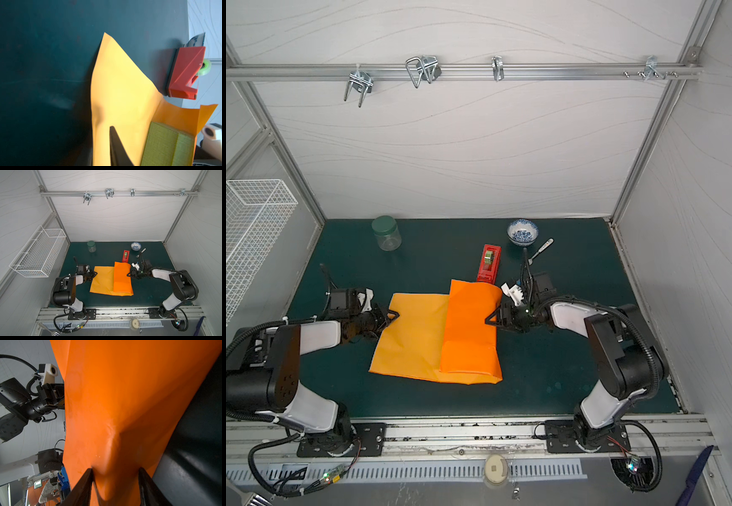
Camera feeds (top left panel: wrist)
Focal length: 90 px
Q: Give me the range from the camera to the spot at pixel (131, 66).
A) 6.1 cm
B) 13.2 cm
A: B
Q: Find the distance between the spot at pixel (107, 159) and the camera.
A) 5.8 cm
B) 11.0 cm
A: B
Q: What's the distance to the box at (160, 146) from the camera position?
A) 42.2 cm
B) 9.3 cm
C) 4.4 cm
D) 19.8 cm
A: D
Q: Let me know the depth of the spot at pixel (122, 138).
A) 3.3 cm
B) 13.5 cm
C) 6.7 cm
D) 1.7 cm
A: B
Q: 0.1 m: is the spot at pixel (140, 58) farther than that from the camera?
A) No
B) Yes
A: B
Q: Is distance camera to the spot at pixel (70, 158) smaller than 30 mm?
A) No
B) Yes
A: A
